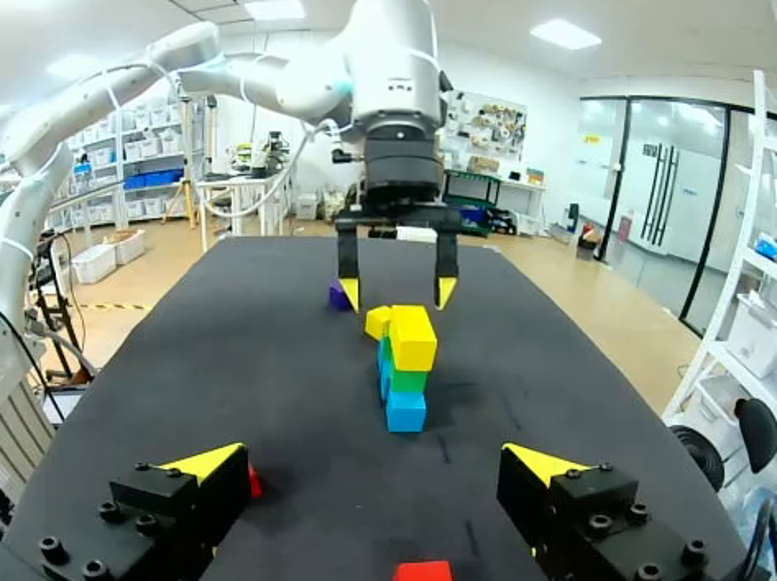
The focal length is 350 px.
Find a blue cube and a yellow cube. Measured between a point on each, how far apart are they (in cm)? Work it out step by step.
Blue cube: pixel (406, 409), depth ~ 28.9 cm
Yellow cube: pixel (414, 343), depth ~ 27.2 cm
Difference across the image ~ 5.7 cm
Depth difference = 28.9 - 27.2 = 1.7 cm
Total distance = sqrt(difference across the image**2 + depth difference**2) = sqrt(5.7**2 + 1.7**2) = 5.9 cm
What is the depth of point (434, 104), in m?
0.300
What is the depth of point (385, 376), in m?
0.332
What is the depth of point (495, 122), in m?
3.777
